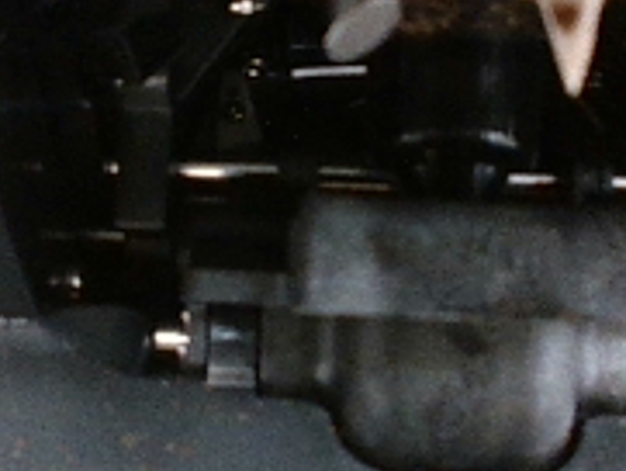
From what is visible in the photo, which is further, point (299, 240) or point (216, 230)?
point (216, 230)

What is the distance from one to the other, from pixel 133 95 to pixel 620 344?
0.180ft

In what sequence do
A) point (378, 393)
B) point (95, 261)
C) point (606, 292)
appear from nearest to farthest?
point (606, 292) < point (378, 393) < point (95, 261)

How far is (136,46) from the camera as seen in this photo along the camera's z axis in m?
0.10

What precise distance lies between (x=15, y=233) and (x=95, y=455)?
2.2 cm

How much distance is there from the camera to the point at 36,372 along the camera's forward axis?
10.3 cm

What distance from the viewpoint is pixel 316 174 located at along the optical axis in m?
0.12

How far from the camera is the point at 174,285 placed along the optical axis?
4.64 inches

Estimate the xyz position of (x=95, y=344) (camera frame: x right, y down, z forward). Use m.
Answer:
(-0.022, 0.011, 0.105)

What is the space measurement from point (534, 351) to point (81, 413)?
0.04m

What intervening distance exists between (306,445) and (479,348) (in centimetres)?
1.9

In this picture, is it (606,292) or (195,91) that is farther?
(195,91)

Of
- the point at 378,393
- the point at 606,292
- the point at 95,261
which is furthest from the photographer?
the point at 95,261

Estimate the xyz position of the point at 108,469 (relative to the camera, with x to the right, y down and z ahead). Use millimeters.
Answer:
(-19, 21, 97)

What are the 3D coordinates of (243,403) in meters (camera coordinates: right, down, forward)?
(-0.007, 0.016, 0.101)

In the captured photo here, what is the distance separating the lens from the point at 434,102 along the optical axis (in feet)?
0.34

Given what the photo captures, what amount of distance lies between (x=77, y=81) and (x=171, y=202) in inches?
0.65

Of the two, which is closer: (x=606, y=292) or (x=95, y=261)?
(x=606, y=292)

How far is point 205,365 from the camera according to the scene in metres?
0.10

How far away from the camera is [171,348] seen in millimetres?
107

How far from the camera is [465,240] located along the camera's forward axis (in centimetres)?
7.6

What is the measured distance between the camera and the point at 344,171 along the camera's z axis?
11.8 cm

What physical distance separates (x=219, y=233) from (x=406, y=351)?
0.075 ft
